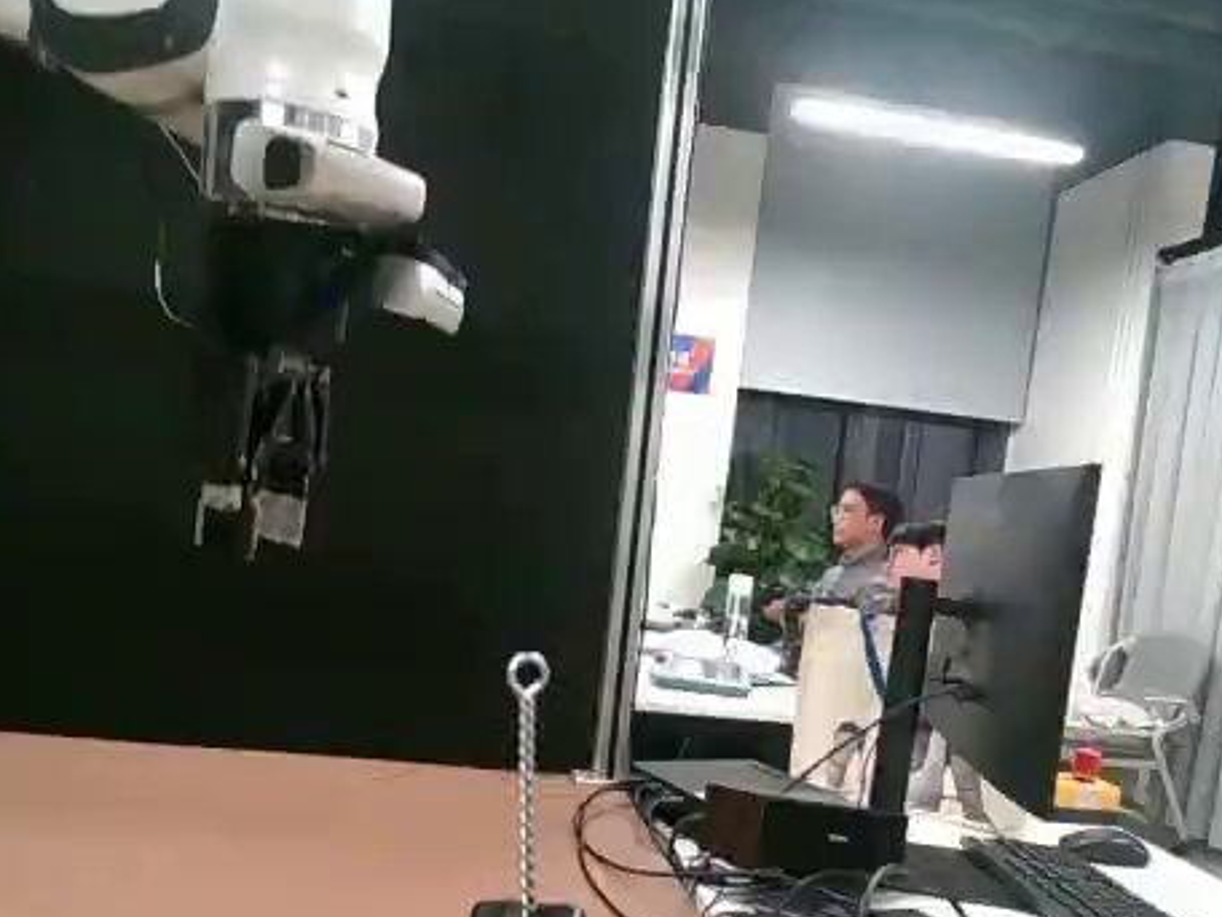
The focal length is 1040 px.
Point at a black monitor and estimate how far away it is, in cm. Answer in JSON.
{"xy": [1019, 532], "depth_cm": 105.6}
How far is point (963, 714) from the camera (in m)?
1.135
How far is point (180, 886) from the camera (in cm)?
88.9
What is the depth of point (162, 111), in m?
0.438
